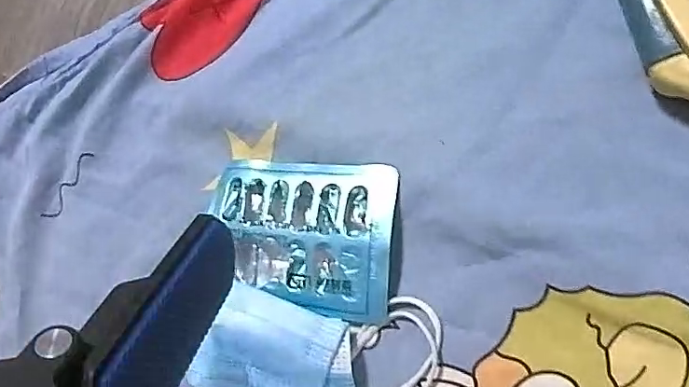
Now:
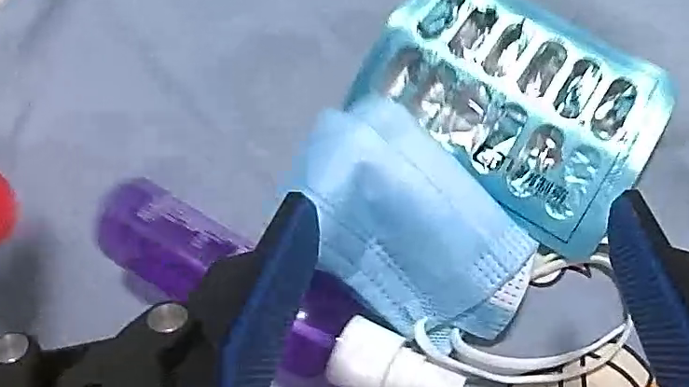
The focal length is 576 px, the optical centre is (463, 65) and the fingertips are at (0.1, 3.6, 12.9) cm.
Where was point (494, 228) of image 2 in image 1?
[312, 327]
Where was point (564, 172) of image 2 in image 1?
[342, 269]
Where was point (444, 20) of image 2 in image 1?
[236, 204]
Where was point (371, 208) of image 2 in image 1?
[234, 347]
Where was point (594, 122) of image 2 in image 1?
[346, 227]
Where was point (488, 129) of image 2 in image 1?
[287, 263]
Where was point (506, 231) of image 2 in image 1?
[322, 325]
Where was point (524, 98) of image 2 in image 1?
[297, 233]
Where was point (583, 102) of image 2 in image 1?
[334, 216]
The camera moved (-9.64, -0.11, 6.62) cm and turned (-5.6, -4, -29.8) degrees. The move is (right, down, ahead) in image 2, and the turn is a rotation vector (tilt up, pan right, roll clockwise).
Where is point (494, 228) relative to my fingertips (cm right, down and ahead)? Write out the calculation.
Match in image 1: (312, 327)
Lens distortion: too large to triangulate
Depth by eye ≈ 15.9 cm
Right of the camera = (x - centre x) * depth / focal length = (494 - 463) * 15.9 / 576 = 0.9 cm
Down from the camera = (y - centre y) * depth / focal length = (228 - 65) * 15.9 / 576 = 4.5 cm
From the fingertips = (right, down, depth) - fingertips = (0.9, 4.5, 15.9) - (0.1, 3.6, 12.9) = (0.8, 0.9, 3.0) cm
Is that point where the fingertips would close? no
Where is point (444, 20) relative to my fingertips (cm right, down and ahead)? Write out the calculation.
Match in image 1: (236, 204)
Lens distortion: too large to triangulate
Depth by eye ≈ 19.6 cm
Right of the camera = (x - centre x) * depth / focal length = (444 - 463) * 19.6 / 576 = -0.6 cm
Down from the camera = (y - centre y) * depth / focal length = (20 - 65) * 19.6 / 576 = -1.5 cm
From the fingertips = (right, down, depth) - fingertips = (-0.6, -1.5, 19.6) - (0.1, 3.6, 12.9) = (-0.7, -5.1, 6.7) cm
Is that point where the fingertips would close? no
